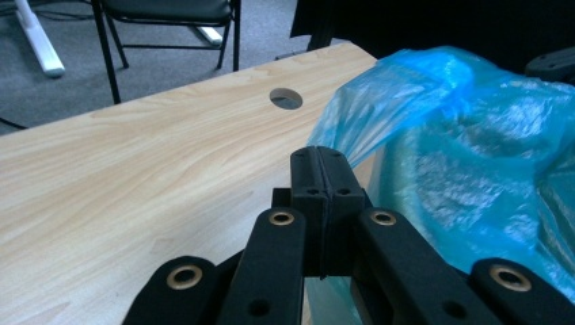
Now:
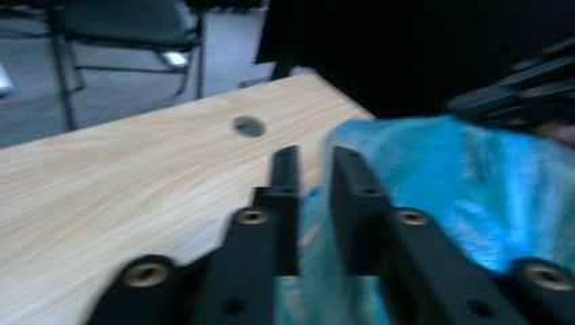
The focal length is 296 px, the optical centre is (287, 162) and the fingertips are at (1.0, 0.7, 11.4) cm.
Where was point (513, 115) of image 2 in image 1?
out of view
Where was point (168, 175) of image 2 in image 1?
[207, 146]
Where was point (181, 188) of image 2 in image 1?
[219, 160]
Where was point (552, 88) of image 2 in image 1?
out of view
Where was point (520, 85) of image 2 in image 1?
out of view
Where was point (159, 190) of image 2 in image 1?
[198, 161]
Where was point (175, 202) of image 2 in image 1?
[214, 173]
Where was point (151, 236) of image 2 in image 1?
[192, 205]
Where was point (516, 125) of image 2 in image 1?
out of view
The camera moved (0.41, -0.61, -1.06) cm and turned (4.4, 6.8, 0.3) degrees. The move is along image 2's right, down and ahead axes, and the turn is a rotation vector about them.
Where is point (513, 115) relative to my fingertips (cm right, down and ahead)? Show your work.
Same point in image 1: out of view, so can't triangulate
Depth by eye ~ 21.5 cm
Right of the camera ~ 16.6 cm
Down from the camera ~ -3.5 cm
From the fingertips = (right, down, depth) - fingertips = (16.6, -3.5, 21.5) - (1.0, 0.7, 11.4) = (15.6, -4.2, 10.1) cm
Would the fingertips close on that exact spot? no
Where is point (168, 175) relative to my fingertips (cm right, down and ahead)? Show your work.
Same point in image 1: (207, 146)
Lens distortion: small
Without the rotation = (207, 146) rotated by (-4.4, -6.8, -0.3) degrees = (168, 169)
Disparity in y = 169 - 175 = -6 px, too small to triangulate
Depth by eye ~ 34.0 cm
Right of the camera = (x - centre x) * depth / focal length = (168 - 287) * 34.0 / 296 = -13.7 cm
Down from the camera = (y - centre y) * depth / focal length = (175 - 162) * 34.0 / 296 = 1.5 cm
From the fingertips = (right, down, depth) - fingertips = (-13.7, 1.5, 34.0) - (1.0, 0.7, 11.4) = (-14.7, 0.8, 22.6) cm
Would the fingertips close on that exact spot? no
